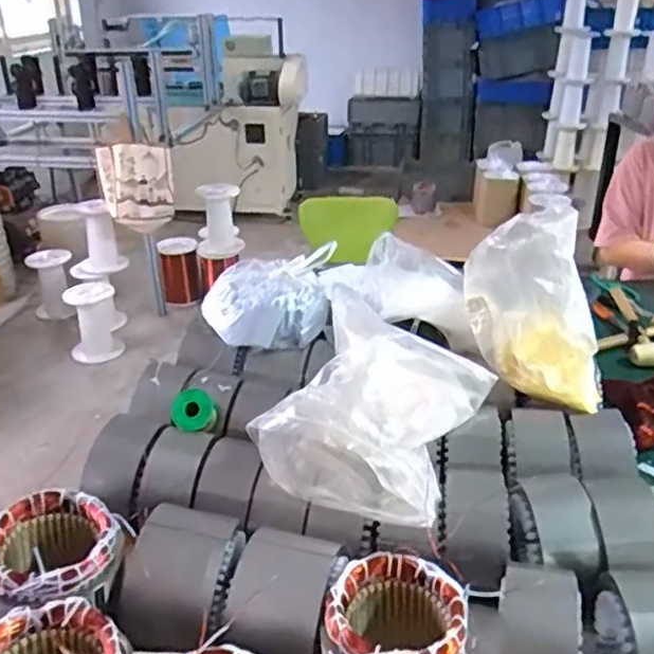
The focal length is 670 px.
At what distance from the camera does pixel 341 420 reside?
78.7cm

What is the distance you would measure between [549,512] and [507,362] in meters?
0.294

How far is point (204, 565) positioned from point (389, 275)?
618 millimetres

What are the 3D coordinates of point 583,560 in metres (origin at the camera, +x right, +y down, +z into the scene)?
(0.304, 0.276, 0.811)

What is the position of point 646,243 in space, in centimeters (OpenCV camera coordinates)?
(90.3, -23.6, 191.6)

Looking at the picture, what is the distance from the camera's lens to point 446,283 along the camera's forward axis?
3.853ft

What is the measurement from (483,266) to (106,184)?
6.994ft

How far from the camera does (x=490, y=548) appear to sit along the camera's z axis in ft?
2.841

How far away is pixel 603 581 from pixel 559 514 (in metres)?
0.091

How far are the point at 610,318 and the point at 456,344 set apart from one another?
557mm

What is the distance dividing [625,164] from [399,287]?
113.3 cm

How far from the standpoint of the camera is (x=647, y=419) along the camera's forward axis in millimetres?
1183

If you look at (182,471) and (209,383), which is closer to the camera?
(182,471)

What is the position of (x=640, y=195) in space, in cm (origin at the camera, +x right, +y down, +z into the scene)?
(89.9, -37.8, 193.4)

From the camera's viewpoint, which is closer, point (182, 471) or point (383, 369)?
point (383, 369)

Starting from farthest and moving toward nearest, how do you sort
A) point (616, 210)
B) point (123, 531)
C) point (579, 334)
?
point (616, 210)
point (579, 334)
point (123, 531)

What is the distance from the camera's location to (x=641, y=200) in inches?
76.14

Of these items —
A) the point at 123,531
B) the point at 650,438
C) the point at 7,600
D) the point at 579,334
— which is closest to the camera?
the point at 7,600

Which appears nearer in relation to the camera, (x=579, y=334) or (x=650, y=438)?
(x=579, y=334)

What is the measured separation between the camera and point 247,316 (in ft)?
3.784

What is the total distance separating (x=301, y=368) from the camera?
1199 mm

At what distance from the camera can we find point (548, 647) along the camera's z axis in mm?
697

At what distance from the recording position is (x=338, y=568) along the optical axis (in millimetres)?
766
